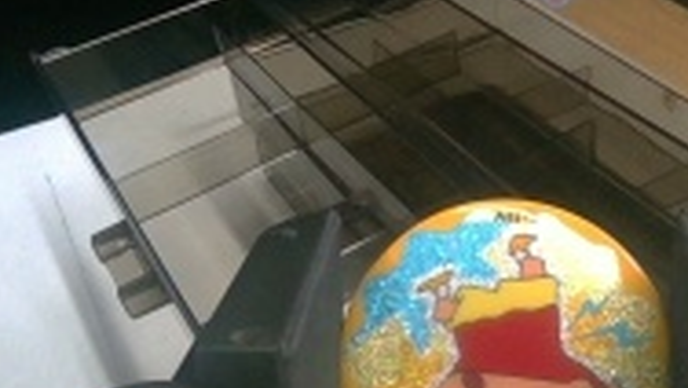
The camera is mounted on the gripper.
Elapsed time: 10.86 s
Determine whether the spot near (506,371) is positioned farther from the camera than point (671,75). True or false? -> false
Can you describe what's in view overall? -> A smoky, see-through organizer with several compartments fills much of the view, with a white surface to the left. In front of it are a dark angular part and a round, colorful object with a cartoon-like picture.
Estimate how far from the lens point (576,23) is. -> 31.8 centimeters
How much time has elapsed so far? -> 10.86 s
For my depth test, please say which of point (481,386) and point (525,82) is the farther object. -> point (525,82)
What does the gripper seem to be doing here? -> It seems to be handling a round decorated object near a clear divided organizer.
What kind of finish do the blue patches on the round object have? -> Sparkly glitter
